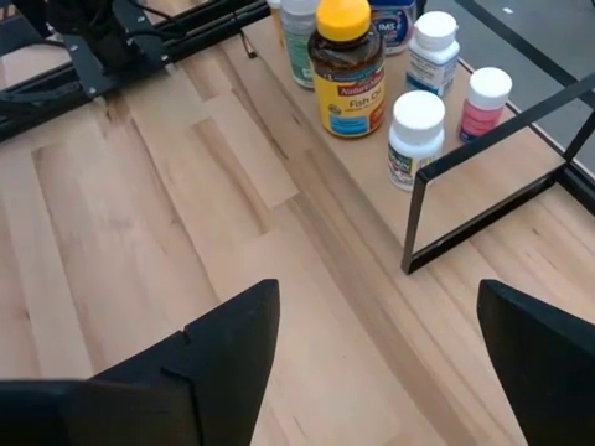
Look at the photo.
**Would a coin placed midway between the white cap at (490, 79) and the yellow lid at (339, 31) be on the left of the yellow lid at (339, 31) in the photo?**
No

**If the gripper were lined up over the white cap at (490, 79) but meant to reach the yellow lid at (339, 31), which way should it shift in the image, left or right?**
Left

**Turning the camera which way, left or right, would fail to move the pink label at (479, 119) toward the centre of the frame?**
Left

